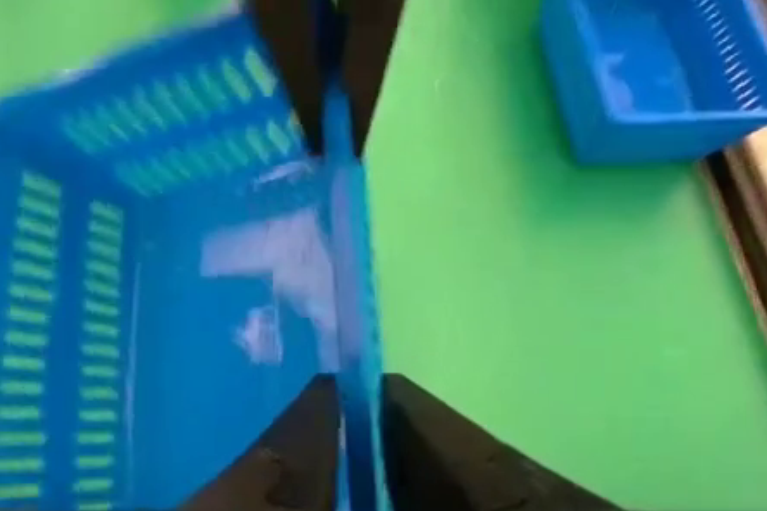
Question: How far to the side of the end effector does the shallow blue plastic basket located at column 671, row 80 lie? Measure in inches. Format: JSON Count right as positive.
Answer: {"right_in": 10}

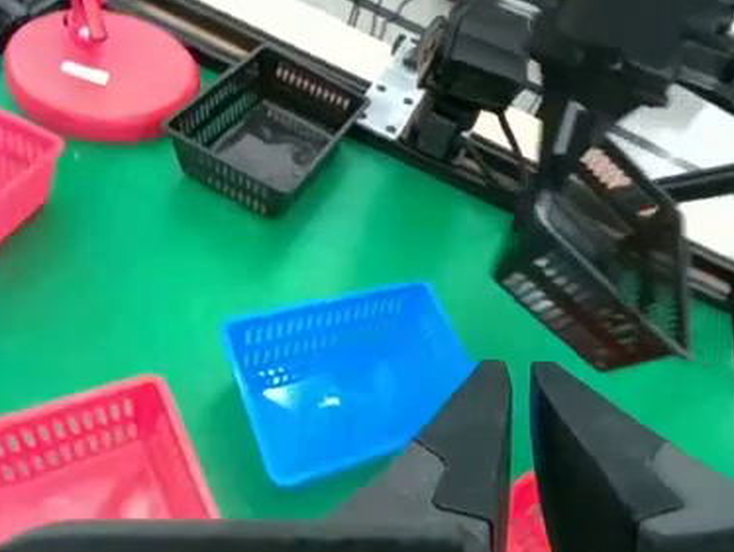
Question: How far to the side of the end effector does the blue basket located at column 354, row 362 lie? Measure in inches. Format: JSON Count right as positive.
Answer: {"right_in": -3}

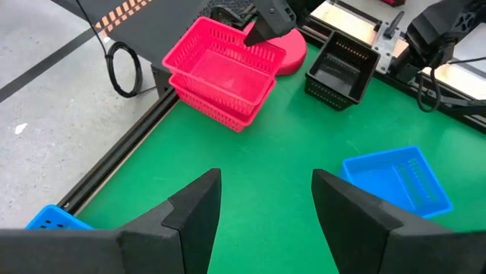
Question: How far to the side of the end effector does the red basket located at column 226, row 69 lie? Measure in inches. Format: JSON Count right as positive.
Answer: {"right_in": -2}

